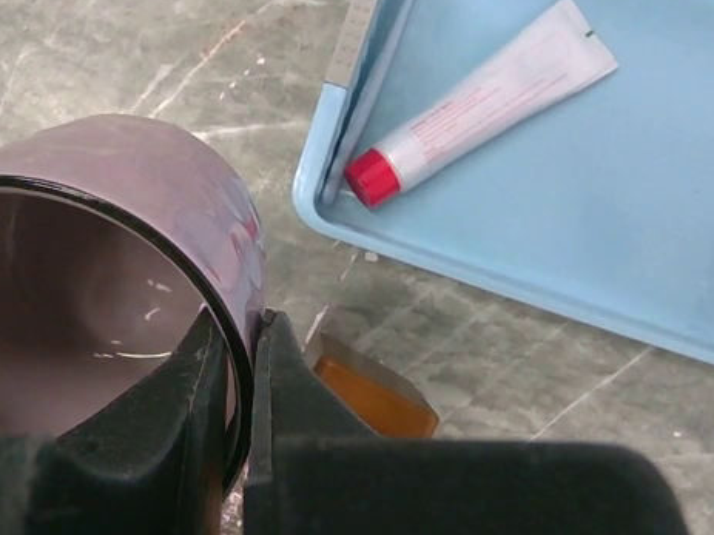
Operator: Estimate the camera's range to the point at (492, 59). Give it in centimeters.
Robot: Approx. 37.3cm
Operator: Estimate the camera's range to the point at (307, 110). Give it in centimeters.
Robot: Approx. 37.9cm
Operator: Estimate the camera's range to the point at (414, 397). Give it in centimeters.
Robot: Approx. 31.8cm
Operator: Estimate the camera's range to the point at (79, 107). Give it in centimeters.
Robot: Approx. 36.5cm
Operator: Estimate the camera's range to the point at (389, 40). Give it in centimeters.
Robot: Approx. 37.3cm
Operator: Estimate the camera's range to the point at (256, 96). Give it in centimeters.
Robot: Approx. 37.6cm
